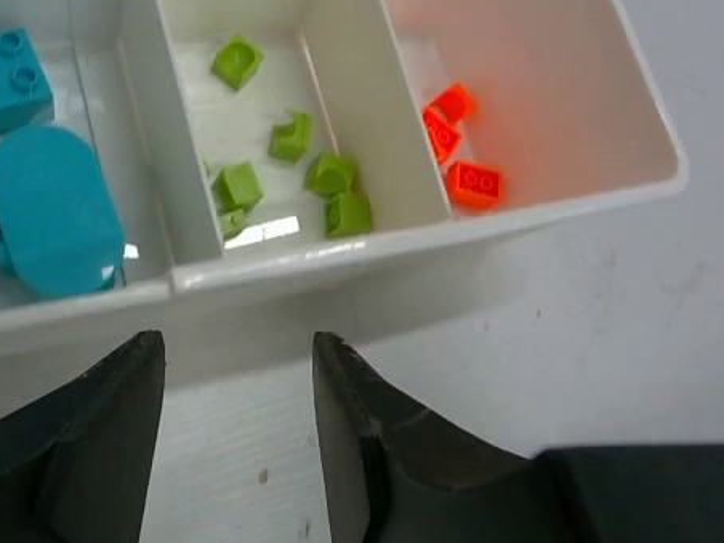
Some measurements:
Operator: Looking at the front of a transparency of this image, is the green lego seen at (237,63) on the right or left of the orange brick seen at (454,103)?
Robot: left
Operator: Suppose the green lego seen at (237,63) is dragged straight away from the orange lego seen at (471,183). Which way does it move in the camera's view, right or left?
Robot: left
